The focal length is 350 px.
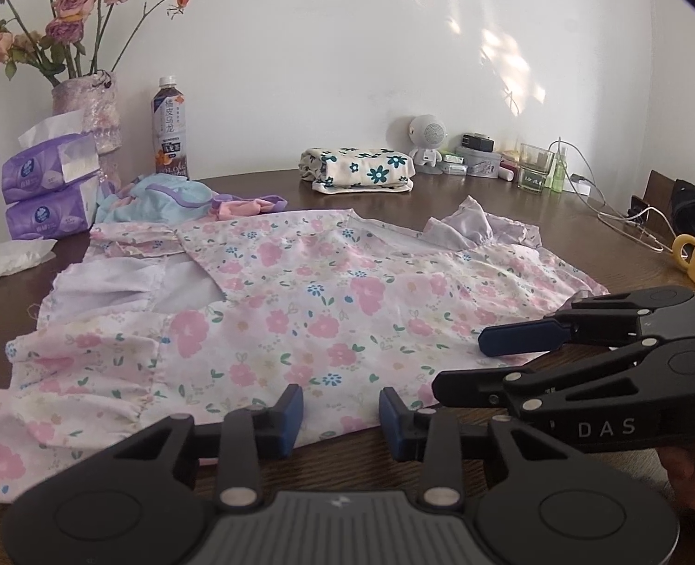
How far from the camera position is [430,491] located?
0.058 metres

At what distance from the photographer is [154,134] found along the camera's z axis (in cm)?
50.5

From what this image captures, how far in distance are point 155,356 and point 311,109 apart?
2.054ft

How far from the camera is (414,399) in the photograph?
0.169m

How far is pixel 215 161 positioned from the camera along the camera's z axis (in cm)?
62.6

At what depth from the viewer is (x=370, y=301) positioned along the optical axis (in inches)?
8.92

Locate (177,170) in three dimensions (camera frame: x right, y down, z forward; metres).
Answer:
(-0.303, -0.208, 0.546)

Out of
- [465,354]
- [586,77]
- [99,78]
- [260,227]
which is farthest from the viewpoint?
[586,77]

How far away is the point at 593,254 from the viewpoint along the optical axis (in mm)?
404

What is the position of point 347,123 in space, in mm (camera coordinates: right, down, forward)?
(2, -344, 690)

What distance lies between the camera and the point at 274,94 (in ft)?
1.992

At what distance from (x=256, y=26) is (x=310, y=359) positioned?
65.8cm

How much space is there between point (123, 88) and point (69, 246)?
35.7 cm

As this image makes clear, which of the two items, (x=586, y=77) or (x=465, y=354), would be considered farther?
(x=586, y=77)

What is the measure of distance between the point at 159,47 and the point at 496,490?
748 mm

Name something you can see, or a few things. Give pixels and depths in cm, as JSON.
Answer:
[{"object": "pink floral dress", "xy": [304, 312], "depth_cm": 21.2}, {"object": "vase", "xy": [93, 113], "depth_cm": 39.8}, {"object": "small speaker", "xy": [428, 138], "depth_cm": 70.3}, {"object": "bottle", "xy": [170, 127], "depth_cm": 50.3}, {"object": "folded flower-print cloth", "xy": [358, 171], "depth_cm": 51.4}, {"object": "brown table", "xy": [573, 233], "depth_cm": 47.6}]

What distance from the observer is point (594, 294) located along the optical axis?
11.21 inches

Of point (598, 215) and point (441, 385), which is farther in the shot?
point (598, 215)
